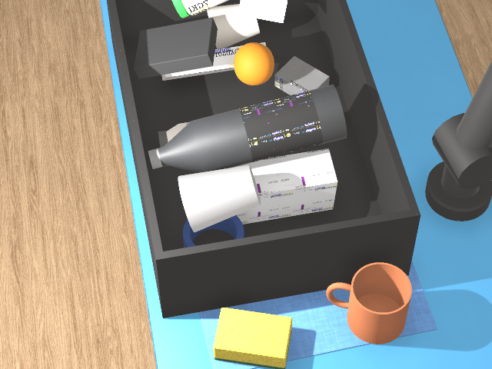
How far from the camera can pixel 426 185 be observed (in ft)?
6.66

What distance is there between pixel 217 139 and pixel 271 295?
261 mm

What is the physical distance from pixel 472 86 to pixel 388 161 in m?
1.16

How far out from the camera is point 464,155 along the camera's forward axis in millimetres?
1893

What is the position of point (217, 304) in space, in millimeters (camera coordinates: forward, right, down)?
(1897, -44, 187)

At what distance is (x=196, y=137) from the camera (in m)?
1.88

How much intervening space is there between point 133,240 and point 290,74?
0.74 metres

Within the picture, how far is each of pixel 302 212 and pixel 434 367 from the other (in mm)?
342

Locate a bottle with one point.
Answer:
[255,132]

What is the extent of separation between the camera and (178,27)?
2086mm

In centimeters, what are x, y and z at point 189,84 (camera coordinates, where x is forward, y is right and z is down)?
(218.1, -10.2, -18.1)

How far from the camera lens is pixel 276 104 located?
6.242 ft

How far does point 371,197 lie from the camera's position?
2.03 m

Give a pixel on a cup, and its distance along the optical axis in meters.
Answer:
[232, 25], 2.110 meters

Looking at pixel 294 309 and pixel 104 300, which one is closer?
pixel 294 309

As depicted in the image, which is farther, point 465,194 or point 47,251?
point 47,251

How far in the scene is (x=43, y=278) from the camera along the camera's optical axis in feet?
8.75

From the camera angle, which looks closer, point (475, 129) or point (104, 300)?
point (475, 129)

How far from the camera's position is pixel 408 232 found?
1.84 meters
